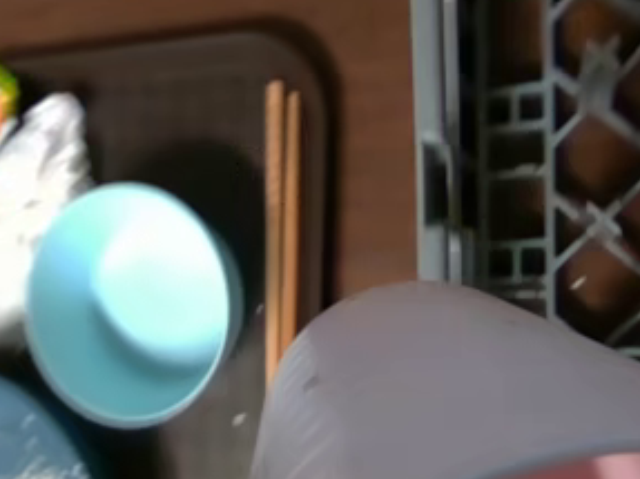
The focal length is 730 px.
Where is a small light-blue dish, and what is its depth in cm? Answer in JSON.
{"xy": [132, 290], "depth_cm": 41.2}
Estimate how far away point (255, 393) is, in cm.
38.8
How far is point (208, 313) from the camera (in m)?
0.394
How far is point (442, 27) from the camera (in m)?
0.249
